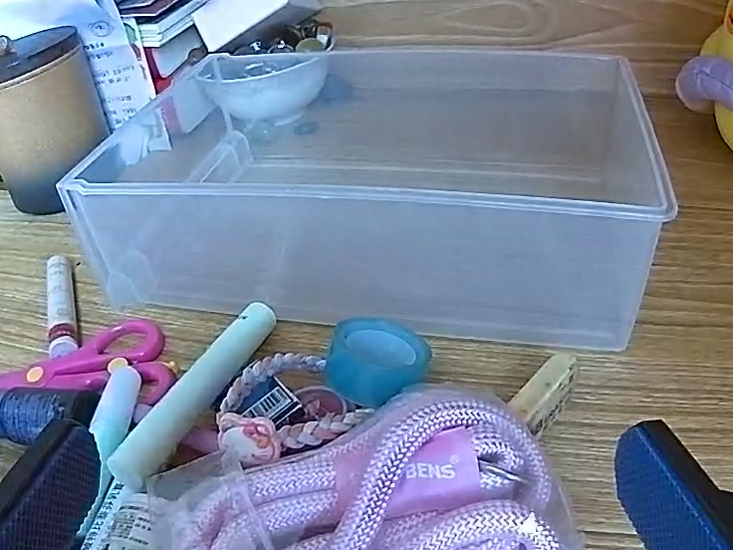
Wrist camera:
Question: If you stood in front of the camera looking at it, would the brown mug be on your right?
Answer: Yes.

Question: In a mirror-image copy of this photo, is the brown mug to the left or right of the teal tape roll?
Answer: Right.

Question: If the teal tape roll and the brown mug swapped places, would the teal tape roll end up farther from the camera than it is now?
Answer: Yes.

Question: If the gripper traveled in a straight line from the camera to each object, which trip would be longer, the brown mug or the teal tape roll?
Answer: The brown mug.

